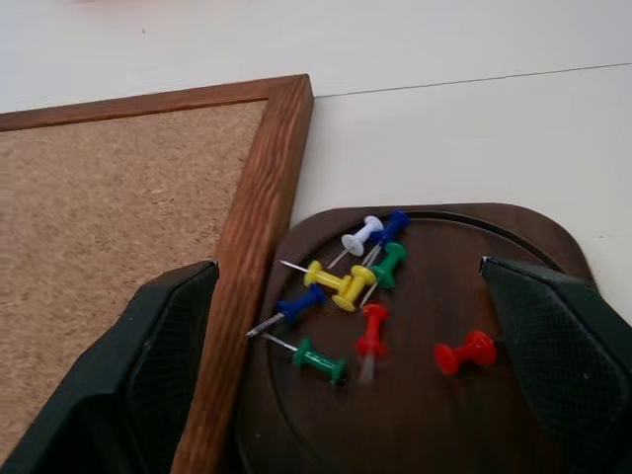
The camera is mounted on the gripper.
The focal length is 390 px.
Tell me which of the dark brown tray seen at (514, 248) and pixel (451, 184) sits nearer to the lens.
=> the dark brown tray seen at (514, 248)
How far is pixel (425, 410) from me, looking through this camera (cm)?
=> 10 cm
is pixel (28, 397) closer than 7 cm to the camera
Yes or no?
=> no
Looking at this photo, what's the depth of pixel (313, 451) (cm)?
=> 9 cm
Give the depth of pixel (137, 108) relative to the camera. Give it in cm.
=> 22 cm
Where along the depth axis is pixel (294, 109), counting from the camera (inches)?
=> 7 in
